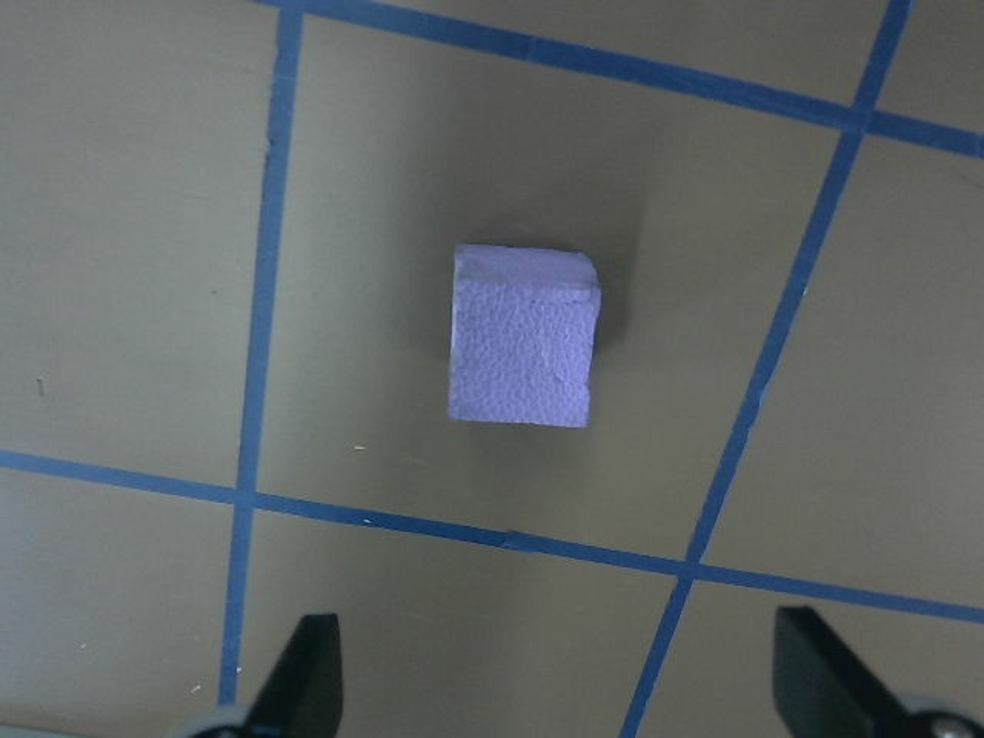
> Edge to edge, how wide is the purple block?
0.053m
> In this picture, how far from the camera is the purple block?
0.269m
